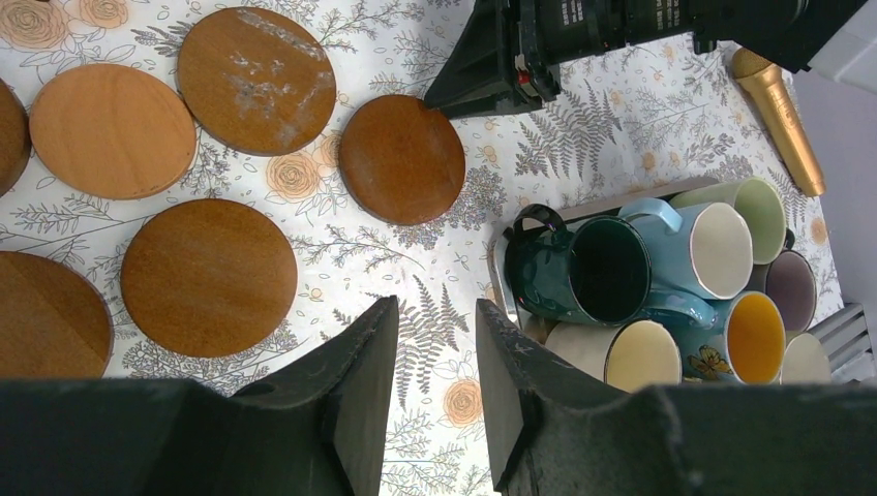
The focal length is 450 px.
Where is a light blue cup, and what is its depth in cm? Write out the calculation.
Position in the image: (695, 237)
Opposite edges: (682, 290), (687, 206)
Size in pixels = sqrt((687 - 682)**2 + (290 - 206)**2) = 84 px
True size ~ 7.0 cm
Distance from the camera = focal length * true size / size in pixels = 450 * 7.0 / 84 = 37.5 cm
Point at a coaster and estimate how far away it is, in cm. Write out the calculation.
Position in the image: (208, 266)
Opposite edges: (208, 199), (208, 357)
Size in pixels = 357 - 199 = 158 px
True size ~ 10.7 cm
Distance from the camera = focal length * true size / size in pixels = 450 * 10.7 / 158 = 30.5 cm
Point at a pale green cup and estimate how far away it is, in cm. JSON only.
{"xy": [750, 193], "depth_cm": 46.4}
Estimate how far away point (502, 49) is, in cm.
31.6
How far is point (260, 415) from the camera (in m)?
0.044
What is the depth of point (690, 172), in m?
0.535
